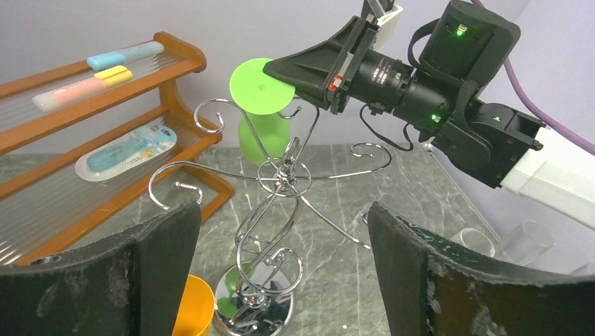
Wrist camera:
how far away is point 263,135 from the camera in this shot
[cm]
41.0 cm
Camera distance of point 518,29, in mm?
263 mm
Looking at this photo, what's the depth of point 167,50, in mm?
501 mm
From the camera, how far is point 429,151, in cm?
100.7 cm
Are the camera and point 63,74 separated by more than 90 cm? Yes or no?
no
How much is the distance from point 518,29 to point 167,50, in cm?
47.9 cm
